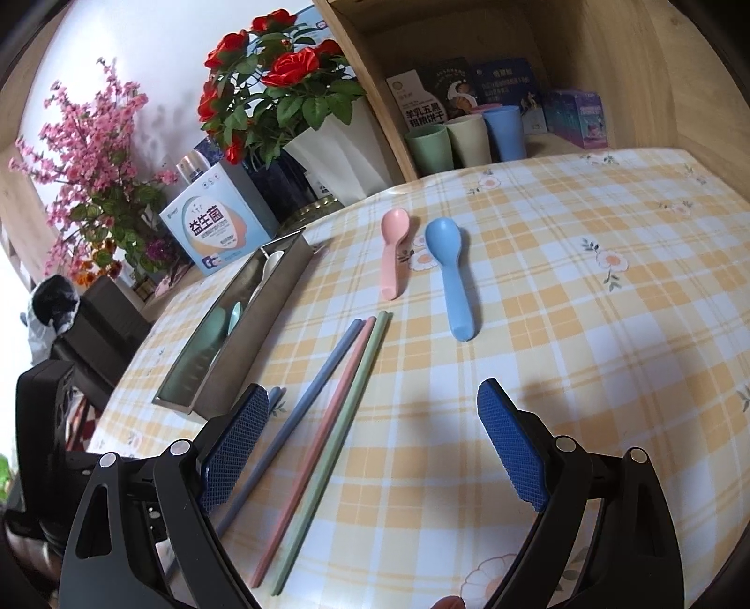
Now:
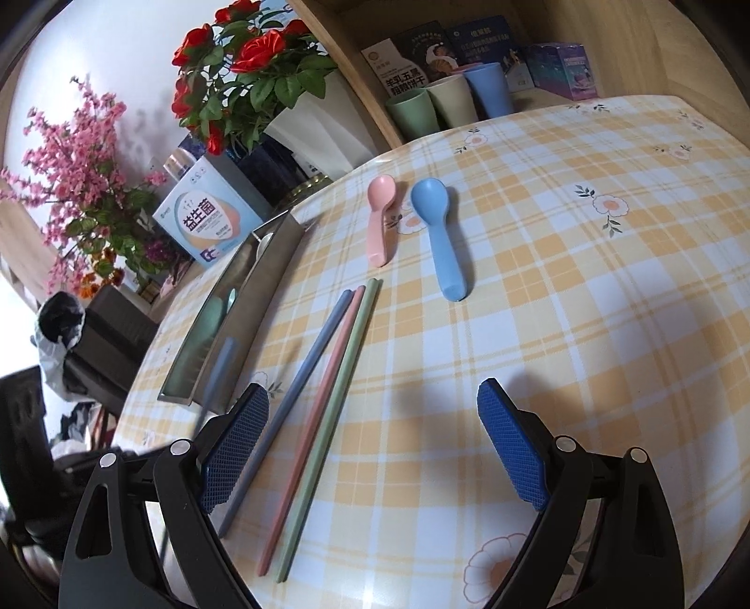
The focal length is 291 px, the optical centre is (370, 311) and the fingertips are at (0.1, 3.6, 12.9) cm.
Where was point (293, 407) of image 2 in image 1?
[296, 428]
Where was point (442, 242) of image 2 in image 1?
[454, 283]
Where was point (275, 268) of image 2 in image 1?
[282, 287]
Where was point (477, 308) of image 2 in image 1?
[483, 350]
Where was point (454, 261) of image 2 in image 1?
[465, 303]
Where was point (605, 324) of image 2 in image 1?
[599, 371]
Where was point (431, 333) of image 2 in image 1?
[439, 369]
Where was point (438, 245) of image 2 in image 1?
[450, 285]
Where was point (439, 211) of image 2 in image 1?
[452, 253]
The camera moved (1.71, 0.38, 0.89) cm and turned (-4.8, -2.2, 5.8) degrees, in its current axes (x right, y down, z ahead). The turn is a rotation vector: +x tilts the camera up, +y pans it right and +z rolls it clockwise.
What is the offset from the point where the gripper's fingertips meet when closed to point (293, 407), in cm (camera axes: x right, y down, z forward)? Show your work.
In image 1: (296, 428)
Lens distortion: small
Corrected for the turn = (296, 428) rotated by (4.8, 2.2, -5.8) degrees = (320, 406)
Shift in x = 320 − 293 = 27 px
Pixels from centre = 320 − 370 = -50 px
Depth = (focal length × move right − pixels from centre × move ahead) ÷ shift = (291 × 1.71 − (-50) × 0.89) ÷ 27 = (497.61 − (-44.5)) ÷ 27 = 542.11 ÷ 27 = 20.1 cm
Right of the camera ≈ -5.7 cm
Down from the camera ≈ 7.1 cm
From the fingertips = (right, down, depth) − fingertips = (-5.7, 7.1, 20.1) − (0.1, 3.6, 12.9) = (-5.8, 3.5, 7.2) cm
Between the fingers? no
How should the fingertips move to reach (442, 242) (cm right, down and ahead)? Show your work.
In image 1: (454, 283)
Lens distortion: small
Corrected for the turn = (454, 283) rotated by (4.8, 2.2, -5.8) degrees = (463, 249)
Shift in x = 463 − 442 = 21 px
Pixels from centre = 463 − 370 = 93 px
Depth = (focal length × move right − pixels from centre × move ahead) ÷ shift = (291 × 1.71 − 93 × 0.89) ÷ 21 = (497.61 − 82.77) ÷ 21 = 414.84 ÷ 21 = 19.8 cm
Right of the camera ≈ 5.1 cm
Down from the camera ≈ -4.9 cm
From the fingertips = (right, down, depth) − fingertips = (5.1, -4.9, 19.8) − (0.1, 3.6, 12.9) = (5.0, -8.5, 6.9) cm
Between the fingers? no
